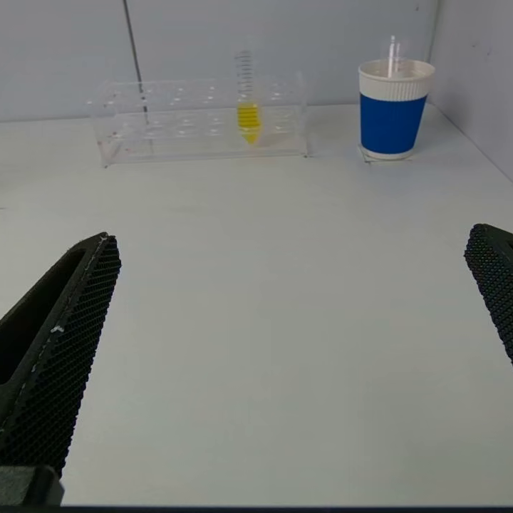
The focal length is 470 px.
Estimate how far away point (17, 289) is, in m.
0.358
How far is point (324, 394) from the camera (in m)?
0.268
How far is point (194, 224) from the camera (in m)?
0.424
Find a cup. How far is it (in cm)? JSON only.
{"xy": [394, 83], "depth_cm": 45.1}
